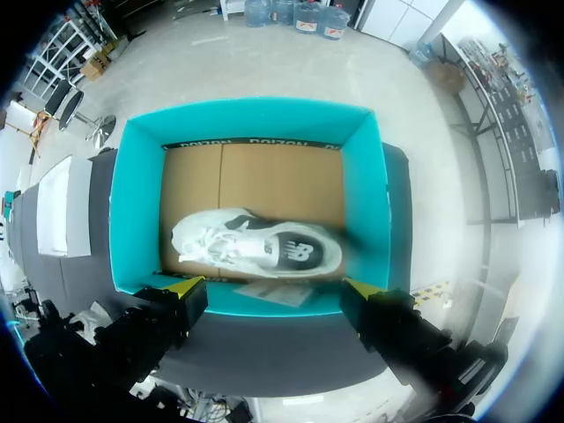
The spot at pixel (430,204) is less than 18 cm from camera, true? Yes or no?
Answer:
No.
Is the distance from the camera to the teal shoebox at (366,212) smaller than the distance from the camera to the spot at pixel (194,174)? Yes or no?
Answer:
Yes.
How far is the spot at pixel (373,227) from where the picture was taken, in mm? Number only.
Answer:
251
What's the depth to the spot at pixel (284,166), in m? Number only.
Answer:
0.361
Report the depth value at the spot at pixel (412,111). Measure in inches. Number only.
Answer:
15.7
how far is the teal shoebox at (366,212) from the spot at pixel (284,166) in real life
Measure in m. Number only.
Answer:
0.181
